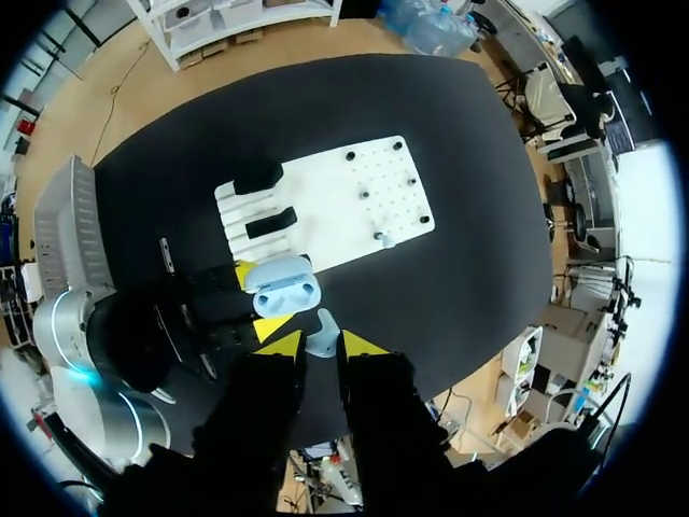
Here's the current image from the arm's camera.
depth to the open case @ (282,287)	5.9 inches.
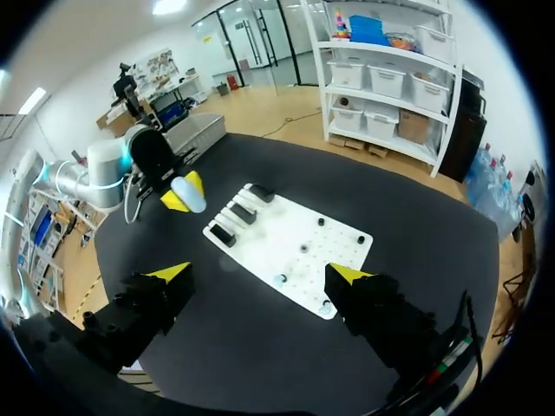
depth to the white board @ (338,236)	11.7 inches.
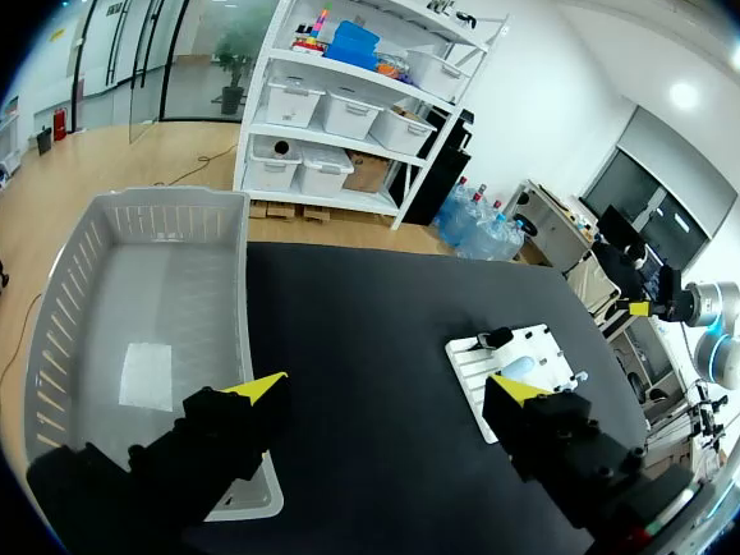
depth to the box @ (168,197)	10.5 inches.
